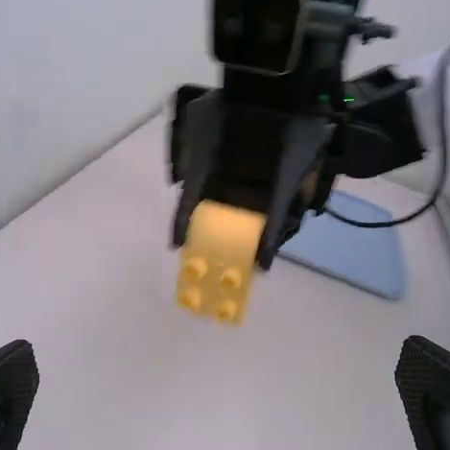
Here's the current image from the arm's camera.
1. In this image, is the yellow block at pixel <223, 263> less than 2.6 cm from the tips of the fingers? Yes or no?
no
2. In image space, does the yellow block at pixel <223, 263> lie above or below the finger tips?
above
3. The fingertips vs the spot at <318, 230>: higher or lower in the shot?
lower
